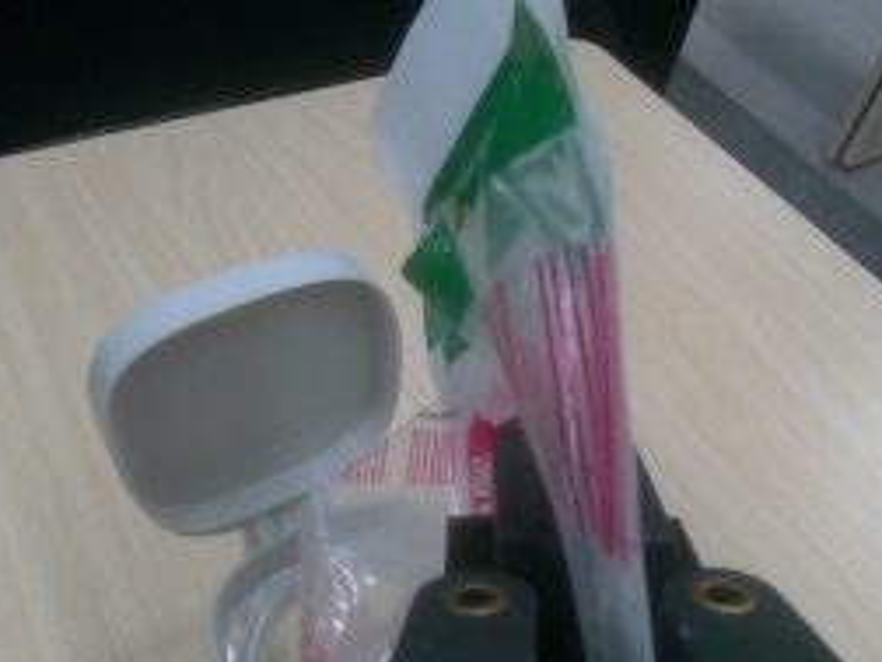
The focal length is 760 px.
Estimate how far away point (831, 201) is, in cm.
147.2
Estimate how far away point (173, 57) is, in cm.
51.1
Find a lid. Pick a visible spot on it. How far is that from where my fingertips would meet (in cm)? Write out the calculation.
Where the fingertips would meet: pixel (541, 464), depth ≈ 11.2 cm
Lid: pixel (250, 369), depth ≈ 17.8 cm
Forward = object depth - fingertip depth = 17.8 - 11.2 = 6.6 cm
Right of the fingertips ≈ -6.3 cm
Down from the fingertips ≈ -1.8 cm
Straight-line distance = √(forward² + right² + down²) = √(6.6² + (-6.3)² + (-1.8)²) = 9.3 cm
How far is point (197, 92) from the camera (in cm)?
53.0
